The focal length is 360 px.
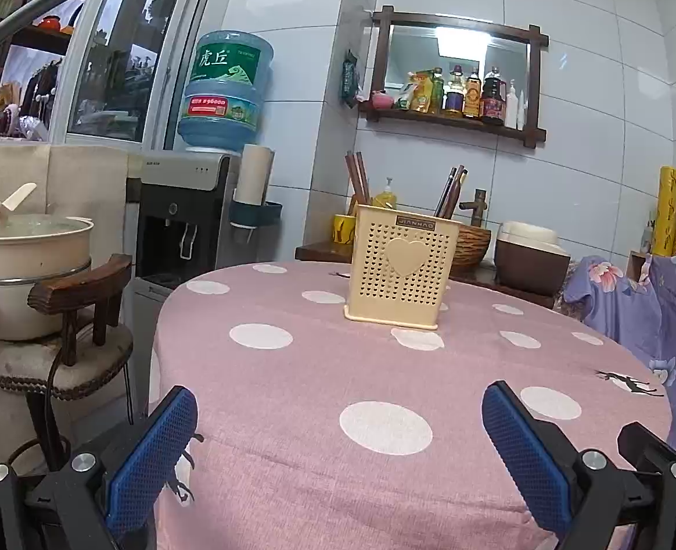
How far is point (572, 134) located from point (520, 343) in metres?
1.192

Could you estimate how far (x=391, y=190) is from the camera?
1.421m

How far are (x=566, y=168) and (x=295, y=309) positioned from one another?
1.301m

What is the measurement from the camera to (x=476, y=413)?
0.274 m

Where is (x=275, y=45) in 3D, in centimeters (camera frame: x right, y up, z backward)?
(-22.2, 81.7, -106.7)

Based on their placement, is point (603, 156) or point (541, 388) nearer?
point (541, 388)

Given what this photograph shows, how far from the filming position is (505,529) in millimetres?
151

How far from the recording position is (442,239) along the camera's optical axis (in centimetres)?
45.5

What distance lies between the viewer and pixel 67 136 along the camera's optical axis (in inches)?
28.10

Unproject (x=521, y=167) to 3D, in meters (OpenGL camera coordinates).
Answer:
(0.736, 0.437, -1.249)

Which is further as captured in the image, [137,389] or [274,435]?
[137,389]

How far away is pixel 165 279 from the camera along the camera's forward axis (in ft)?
3.459

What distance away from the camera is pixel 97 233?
871 millimetres

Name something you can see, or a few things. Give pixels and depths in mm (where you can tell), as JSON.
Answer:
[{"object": "cream pot", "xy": [22, 267]}, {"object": "water dispenser", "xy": [181, 226]}, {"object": "table", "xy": [396, 476], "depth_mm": 192}, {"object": "holder", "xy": [399, 267], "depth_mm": 462}]

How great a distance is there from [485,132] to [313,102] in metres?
0.706

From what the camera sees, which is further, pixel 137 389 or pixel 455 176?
pixel 137 389

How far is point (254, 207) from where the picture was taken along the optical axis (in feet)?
3.120

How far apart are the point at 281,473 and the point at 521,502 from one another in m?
0.150
